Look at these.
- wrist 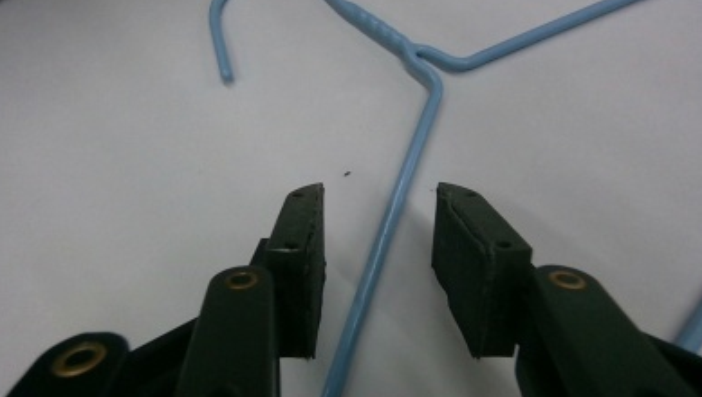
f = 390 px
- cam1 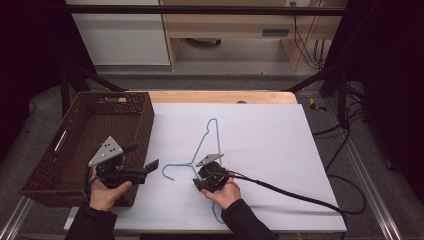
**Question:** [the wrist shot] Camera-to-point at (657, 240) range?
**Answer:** Looks like 0.11 m.

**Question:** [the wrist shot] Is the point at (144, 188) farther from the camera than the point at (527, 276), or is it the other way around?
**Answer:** The point at (144, 188) is farther.

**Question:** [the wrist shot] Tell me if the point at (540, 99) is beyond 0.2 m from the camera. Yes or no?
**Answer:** no

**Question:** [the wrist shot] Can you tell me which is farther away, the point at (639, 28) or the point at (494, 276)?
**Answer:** The point at (639, 28), I'd say.

